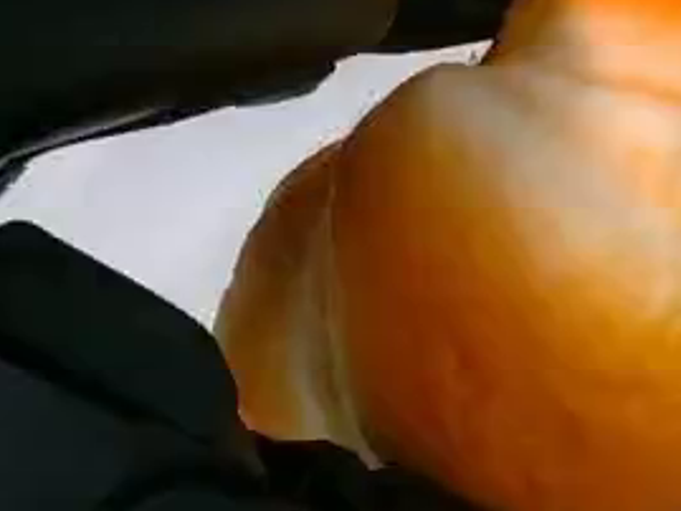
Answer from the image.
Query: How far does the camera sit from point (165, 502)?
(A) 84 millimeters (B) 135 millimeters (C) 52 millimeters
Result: (A) 84 millimeters
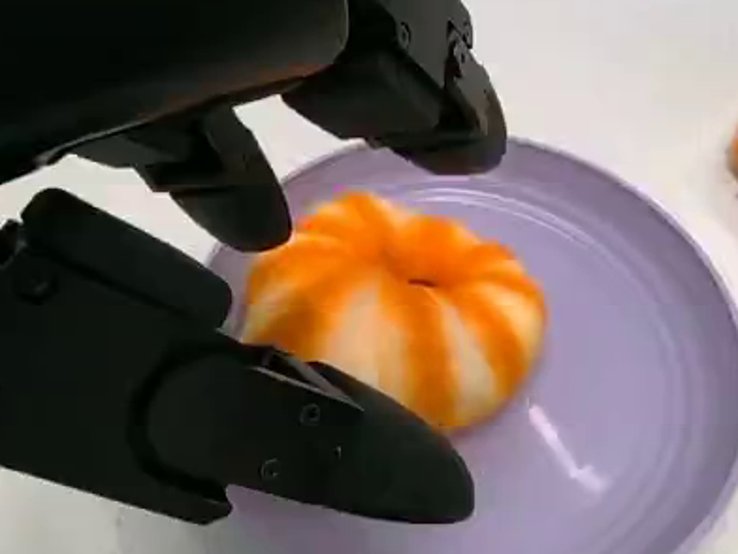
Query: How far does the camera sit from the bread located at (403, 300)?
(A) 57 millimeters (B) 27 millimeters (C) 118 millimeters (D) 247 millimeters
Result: (D) 247 millimeters
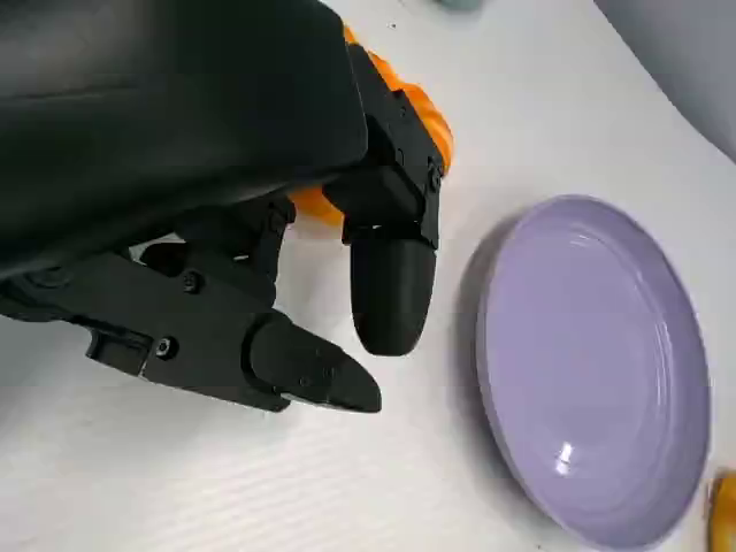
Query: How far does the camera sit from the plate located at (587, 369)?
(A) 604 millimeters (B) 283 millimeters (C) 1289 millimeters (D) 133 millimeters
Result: (B) 283 millimeters
